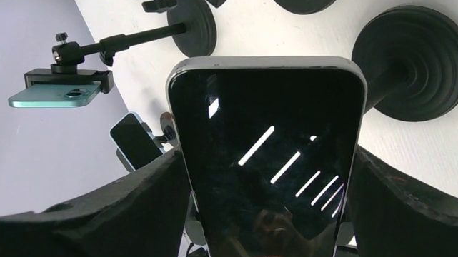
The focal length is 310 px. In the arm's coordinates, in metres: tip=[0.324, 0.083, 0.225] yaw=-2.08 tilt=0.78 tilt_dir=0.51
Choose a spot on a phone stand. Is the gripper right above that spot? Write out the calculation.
Phone stand: pixel (411, 53)
Where the gripper would land: (271, 145)
Offset right in the image ≈ 0.001 m
Offset up in the image ≈ -0.003 m
Image right, in the arm's axes = (cos(yaw), sin(yaw)) = (cos(-2.08), sin(-2.08)) = (-0.487, -0.873)
Image up, in the arm's axes = (-sin(yaw), cos(yaw)) = (0.873, -0.487)
Move = offset right · image right + offset up · image up = 0.001 · (-0.487, -0.873) + (-0.003) · (0.873, -0.487) = (-0.003, 0.001) m
Goal = tip + move = (0.324, 0.083) + (-0.003, 0.001) = (0.321, 0.084) m
Distance to move = √((-0.003)² + 0.001²) = 0.003 m
Lined up (within 0.02 m)? 0.003 < 0.02, so yes
